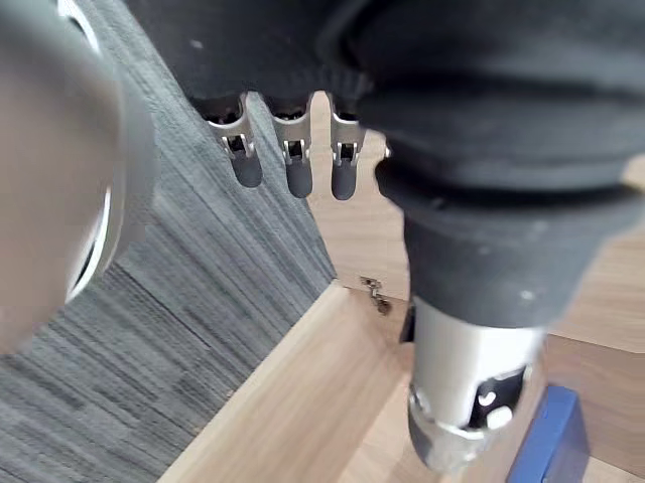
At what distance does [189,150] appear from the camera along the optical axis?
1.856 feet

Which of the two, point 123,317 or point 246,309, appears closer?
point 123,317

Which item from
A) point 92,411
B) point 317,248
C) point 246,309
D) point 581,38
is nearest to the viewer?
point 581,38

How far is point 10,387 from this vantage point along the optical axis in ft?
1.42

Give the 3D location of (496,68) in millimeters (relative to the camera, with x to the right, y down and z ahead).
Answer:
(23, -25, 42)

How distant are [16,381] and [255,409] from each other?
376 mm

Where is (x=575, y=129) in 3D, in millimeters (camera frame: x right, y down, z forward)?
(33, -16, 41)

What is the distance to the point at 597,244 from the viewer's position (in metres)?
0.06

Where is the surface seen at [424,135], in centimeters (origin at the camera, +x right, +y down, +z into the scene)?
(1.6, -1.9, 5.1)

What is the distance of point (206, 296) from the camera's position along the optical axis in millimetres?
598

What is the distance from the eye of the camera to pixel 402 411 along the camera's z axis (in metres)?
0.79

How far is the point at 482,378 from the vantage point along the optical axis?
8.8cm

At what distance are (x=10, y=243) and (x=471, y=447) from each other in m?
0.23

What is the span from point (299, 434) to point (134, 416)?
13.07 inches

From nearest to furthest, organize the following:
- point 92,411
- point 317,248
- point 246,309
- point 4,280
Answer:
point 4,280
point 92,411
point 246,309
point 317,248

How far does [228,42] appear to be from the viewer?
65 mm

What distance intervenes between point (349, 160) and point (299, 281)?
2.024 ft

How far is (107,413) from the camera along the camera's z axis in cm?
50.8

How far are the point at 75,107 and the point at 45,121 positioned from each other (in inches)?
0.69

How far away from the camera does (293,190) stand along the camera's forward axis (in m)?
0.15

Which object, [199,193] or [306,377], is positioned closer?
[199,193]

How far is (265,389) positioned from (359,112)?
65.8 centimetres

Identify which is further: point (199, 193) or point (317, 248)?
point (317, 248)
